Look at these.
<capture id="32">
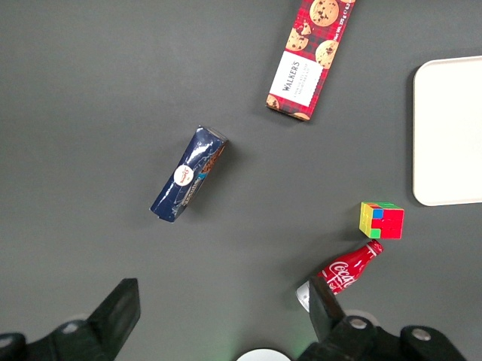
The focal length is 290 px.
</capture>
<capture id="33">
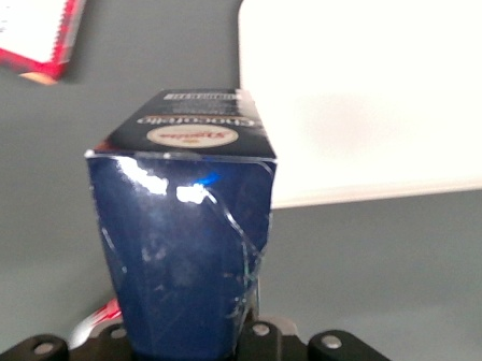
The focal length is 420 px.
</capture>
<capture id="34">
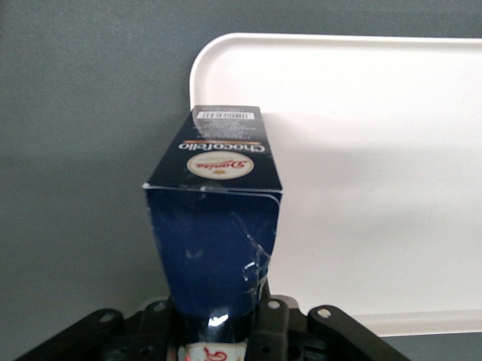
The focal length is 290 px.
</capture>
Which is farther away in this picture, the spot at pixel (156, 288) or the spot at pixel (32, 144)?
The spot at pixel (156, 288).
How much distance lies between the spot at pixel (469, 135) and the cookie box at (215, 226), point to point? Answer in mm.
Roughly 245 mm.
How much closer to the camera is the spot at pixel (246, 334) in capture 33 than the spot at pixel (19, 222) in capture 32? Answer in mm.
460 mm.
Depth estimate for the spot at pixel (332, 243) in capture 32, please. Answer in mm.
Roughly 572 mm.
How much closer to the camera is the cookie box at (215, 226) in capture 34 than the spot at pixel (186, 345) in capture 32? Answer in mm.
546 mm.
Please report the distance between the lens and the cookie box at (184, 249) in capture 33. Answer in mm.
Roughly 88 mm.
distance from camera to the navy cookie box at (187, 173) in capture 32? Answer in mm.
Roughly 437 mm.
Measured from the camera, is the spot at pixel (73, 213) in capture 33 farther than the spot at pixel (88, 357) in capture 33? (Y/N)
Y.
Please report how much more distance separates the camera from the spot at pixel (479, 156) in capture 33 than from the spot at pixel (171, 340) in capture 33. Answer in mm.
Roughly 410 mm.
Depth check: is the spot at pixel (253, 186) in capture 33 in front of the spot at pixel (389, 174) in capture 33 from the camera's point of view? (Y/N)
Y.
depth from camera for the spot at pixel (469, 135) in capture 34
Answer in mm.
Roughly 232 mm.
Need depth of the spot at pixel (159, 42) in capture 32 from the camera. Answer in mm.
Roughly 498 mm.
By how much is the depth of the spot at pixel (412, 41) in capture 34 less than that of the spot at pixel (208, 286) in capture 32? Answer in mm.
395 mm.
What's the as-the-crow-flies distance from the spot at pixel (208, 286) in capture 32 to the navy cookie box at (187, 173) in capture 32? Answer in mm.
Roughly 281 mm.
